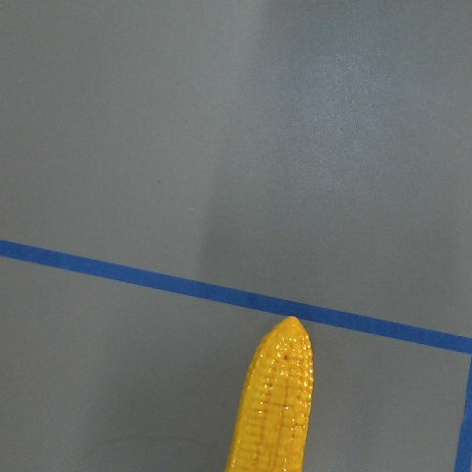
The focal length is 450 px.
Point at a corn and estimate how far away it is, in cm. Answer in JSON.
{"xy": [275, 405], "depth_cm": 24.4}
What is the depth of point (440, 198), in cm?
30.0
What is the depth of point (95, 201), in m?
0.291
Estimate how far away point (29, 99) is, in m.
0.298
